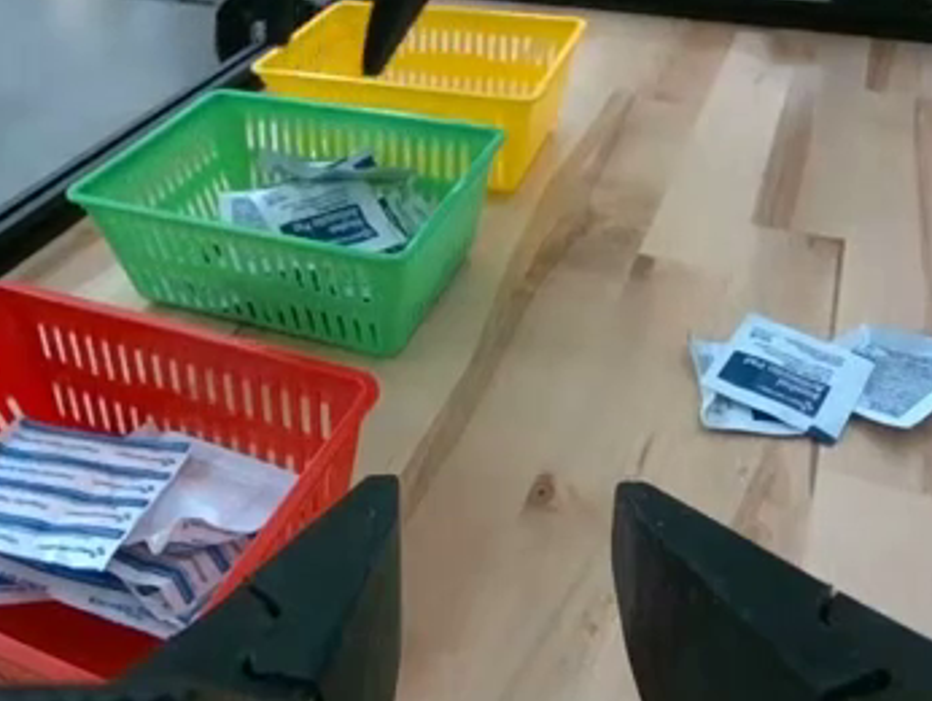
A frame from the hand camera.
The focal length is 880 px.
With the camera turning rightward, would whatever is at the centre of the current view leave the shot earlier or later than the red basket seen at (30, 354)?
=> Later
To approach the red basket seen at (30, 354), should a gripper at the image's centre head left or right in the picture?
=> Left
